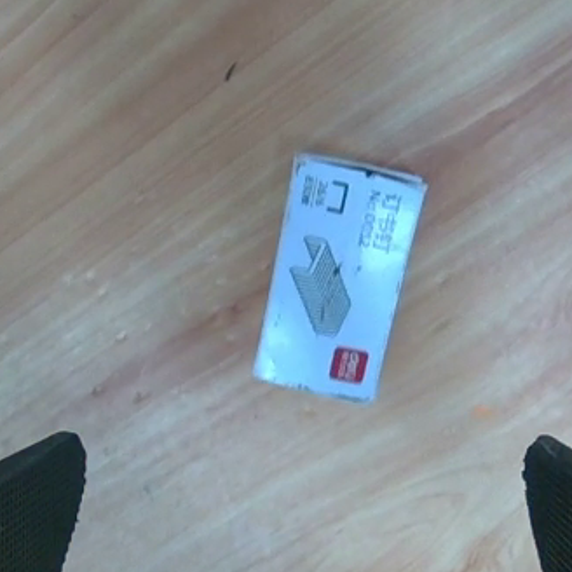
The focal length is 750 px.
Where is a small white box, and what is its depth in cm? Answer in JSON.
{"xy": [351, 217], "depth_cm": 17.3}
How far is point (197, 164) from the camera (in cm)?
18.5
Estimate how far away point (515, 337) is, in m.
0.199
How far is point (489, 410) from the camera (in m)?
0.206
